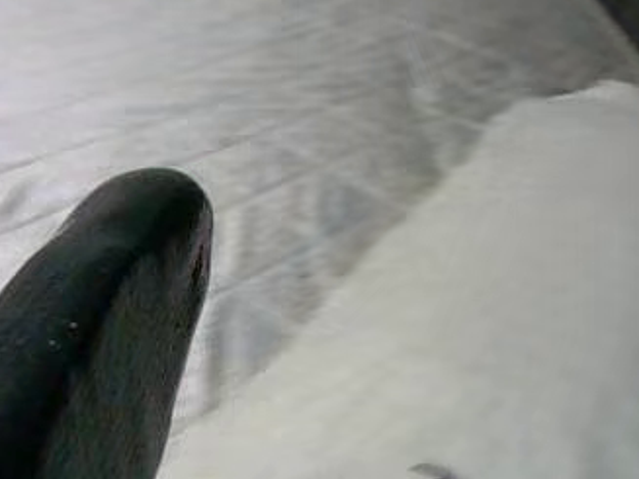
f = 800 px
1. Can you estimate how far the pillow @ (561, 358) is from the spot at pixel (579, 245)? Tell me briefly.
They're about 3.7 in apart.
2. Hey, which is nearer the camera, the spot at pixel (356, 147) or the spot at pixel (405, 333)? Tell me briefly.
The spot at pixel (405, 333), I think.
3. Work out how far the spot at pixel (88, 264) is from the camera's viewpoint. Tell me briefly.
Somewhere near 3.1 in.
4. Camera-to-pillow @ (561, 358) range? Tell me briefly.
The camera is 14.8 in from the pillow @ (561, 358).
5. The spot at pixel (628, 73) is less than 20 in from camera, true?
no
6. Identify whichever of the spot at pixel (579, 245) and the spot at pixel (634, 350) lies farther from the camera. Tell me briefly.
The spot at pixel (579, 245), I'd say.
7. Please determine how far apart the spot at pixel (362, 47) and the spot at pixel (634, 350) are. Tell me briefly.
I'd say 29.7 in.
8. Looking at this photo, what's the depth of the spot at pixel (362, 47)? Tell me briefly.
Looks like 41.5 in.
